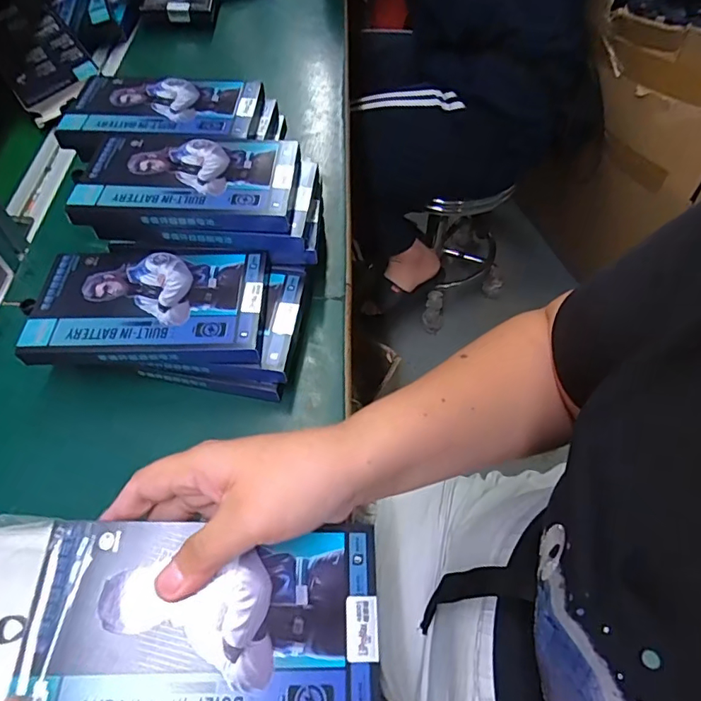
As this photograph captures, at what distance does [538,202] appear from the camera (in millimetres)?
1092

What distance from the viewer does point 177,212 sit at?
373 millimetres

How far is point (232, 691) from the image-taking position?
22.9 centimetres

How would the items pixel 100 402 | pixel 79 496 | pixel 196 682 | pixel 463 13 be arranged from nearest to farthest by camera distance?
pixel 196 682
pixel 79 496
pixel 100 402
pixel 463 13

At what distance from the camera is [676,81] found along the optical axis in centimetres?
87.0

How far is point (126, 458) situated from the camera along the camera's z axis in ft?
1.189

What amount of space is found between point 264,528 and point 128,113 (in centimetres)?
39.1

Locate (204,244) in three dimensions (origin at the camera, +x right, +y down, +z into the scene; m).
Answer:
(-0.114, -0.083, 0.395)

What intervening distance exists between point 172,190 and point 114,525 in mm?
247

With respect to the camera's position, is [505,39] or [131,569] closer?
[131,569]

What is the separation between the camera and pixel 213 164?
40.5 centimetres

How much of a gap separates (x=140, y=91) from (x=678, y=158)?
3.186ft

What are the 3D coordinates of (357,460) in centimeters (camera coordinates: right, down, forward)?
(0.3, 5.5, 25.2)

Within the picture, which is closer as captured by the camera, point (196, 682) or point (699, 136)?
point (196, 682)

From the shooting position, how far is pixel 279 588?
0.252 metres

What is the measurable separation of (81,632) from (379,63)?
3.982 feet

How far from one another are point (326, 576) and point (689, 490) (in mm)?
167

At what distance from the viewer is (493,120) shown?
89.6 centimetres

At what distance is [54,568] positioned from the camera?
0.245m

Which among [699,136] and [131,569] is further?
[699,136]

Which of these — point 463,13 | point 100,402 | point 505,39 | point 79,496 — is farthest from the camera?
point 463,13

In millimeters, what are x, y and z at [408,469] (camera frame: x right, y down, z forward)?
(31, 65, 276)

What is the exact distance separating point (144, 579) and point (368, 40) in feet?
3.929
